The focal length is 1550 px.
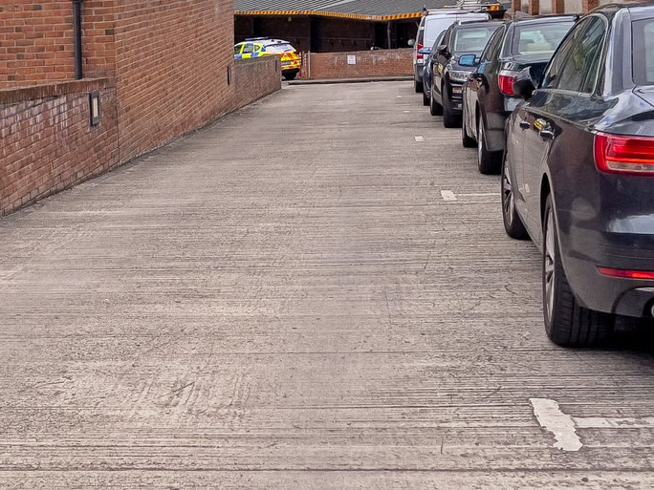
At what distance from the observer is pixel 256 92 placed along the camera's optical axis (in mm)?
36299

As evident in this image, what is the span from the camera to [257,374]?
6.51 meters

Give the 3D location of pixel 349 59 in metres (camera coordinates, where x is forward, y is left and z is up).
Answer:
(58.63, -0.85, 6.95)

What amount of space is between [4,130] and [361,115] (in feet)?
52.5

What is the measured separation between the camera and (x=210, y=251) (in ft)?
34.0

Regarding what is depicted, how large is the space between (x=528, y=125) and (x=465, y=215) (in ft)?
12.0

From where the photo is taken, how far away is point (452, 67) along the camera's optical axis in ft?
73.7

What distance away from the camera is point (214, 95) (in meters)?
28.3

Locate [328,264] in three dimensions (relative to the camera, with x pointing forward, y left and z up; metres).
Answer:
(9.60, -0.01, -0.12)

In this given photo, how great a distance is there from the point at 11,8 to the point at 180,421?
14043 millimetres

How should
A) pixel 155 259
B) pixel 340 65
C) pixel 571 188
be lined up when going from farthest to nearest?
pixel 340 65
pixel 155 259
pixel 571 188

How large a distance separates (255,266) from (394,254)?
0.94 meters

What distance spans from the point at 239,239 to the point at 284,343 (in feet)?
12.7

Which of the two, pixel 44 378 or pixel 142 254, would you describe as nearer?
pixel 44 378

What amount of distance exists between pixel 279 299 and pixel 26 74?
11.5 m

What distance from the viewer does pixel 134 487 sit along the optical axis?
4.97m

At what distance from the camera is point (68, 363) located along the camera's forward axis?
6834mm

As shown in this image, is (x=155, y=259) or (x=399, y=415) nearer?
(x=399, y=415)

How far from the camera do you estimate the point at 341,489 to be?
4.91 m

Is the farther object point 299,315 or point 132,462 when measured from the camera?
point 299,315

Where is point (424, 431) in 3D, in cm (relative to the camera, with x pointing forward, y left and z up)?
(556, -35, -67)

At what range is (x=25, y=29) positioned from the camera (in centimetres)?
1898

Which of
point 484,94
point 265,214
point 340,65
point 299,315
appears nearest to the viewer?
point 299,315
